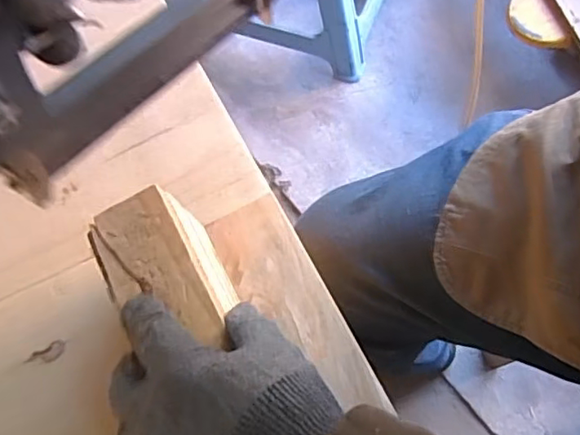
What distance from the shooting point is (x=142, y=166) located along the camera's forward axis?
20.71 inches

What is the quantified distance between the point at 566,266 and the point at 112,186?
14.79 inches

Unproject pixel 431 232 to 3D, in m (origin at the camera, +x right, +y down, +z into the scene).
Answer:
(0.130, 0.013, 0.512)

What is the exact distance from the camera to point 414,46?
1238 mm

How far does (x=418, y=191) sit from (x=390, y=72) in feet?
2.456

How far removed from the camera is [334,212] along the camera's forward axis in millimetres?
567

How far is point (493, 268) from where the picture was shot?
46.5cm

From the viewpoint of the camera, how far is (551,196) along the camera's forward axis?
1.411 feet

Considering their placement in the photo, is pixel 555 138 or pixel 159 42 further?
pixel 555 138

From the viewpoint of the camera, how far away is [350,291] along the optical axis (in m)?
0.552

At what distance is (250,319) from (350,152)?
863mm

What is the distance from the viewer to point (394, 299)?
21.22 inches

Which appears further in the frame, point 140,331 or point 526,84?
point 526,84

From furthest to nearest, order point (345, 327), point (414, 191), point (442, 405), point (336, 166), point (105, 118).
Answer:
point (336, 166) > point (442, 405) > point (414, 191) > point (345, 327) > point (105, 118)

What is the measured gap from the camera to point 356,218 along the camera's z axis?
546mm

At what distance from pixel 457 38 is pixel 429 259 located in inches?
34.58

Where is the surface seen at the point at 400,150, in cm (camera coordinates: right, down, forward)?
(23.0, -13.8, 115.8)

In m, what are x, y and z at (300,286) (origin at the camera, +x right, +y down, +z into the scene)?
(0.011, 0.052, 0.447)

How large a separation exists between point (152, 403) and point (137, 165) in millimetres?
273

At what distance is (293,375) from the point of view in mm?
295

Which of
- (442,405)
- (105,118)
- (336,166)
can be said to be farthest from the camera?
(336,166)

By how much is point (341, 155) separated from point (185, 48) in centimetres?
84.0

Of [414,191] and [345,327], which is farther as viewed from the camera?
[414,191]
